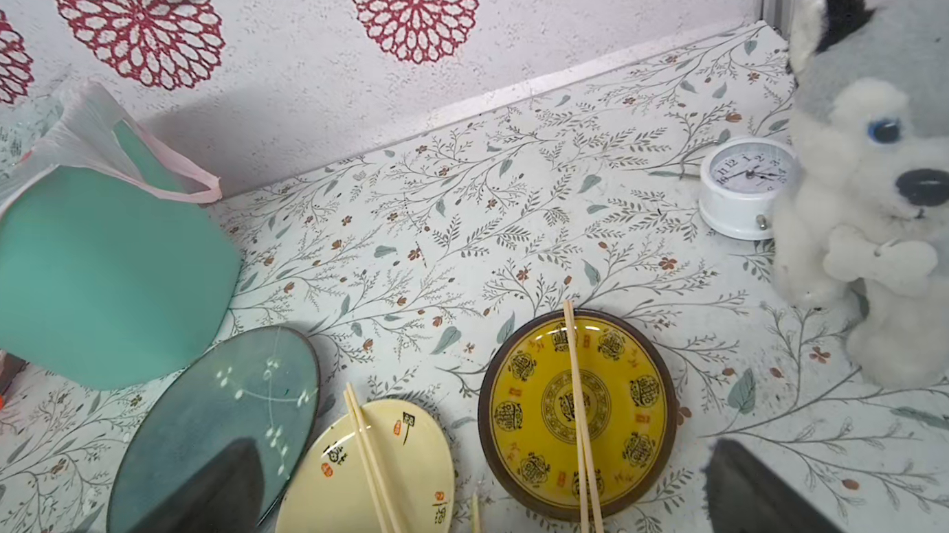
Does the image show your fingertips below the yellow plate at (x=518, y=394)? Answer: yes
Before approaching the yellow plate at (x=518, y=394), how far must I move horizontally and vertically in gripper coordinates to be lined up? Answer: right: 2.5 cm; down: 21.6 cm
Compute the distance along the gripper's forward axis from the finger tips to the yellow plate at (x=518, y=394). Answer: 21.8 cm
